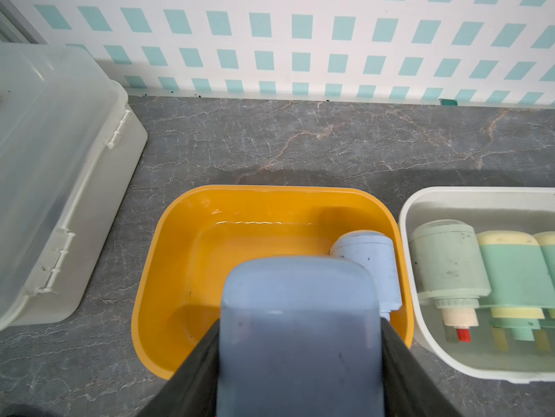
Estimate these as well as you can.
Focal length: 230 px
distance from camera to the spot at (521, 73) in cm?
35.1 cm.

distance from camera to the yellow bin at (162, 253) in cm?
24.7 cm.

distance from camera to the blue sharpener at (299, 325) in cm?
7.2 cm.

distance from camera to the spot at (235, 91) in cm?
43.3 cm.

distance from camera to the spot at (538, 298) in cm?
18.0 cm.

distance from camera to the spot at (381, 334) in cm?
7.5 cm.

